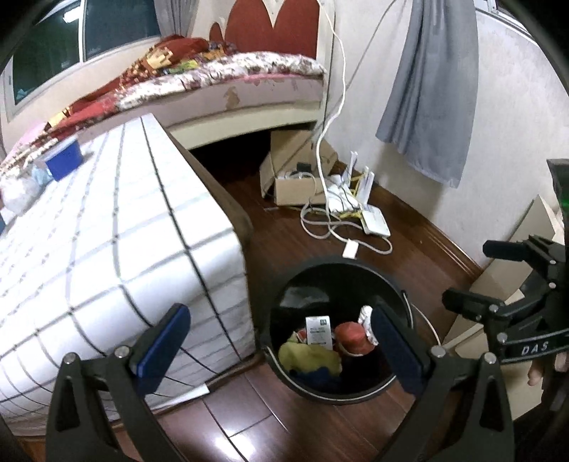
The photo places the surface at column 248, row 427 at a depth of 0.341 meters.
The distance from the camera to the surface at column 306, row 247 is 0.696 meters.
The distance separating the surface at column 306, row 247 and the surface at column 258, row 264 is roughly 0.164 meters.
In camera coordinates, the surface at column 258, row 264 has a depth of 0.650 meters.
